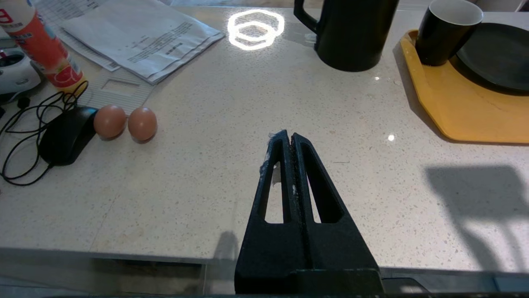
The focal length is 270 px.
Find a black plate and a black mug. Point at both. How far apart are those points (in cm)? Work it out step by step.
Black plate: at (493, 55), depth: about 53.5 cm
Black mug: at (456, 27), depth: about 45.9 cm
Offset across the image: about 13.2 cm
Depth offset = 53.5 - 45.9 = 7.6 cm
Distance = sqrt(offset across the image^2 + depth offset^2) = sqrt(13.2^2 + 7.6^2) = 15.2 cm
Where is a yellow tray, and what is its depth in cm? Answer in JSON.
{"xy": [476, 114], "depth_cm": 47.1}
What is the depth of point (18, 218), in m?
0.381
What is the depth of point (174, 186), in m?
0.405
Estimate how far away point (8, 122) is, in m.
0.474
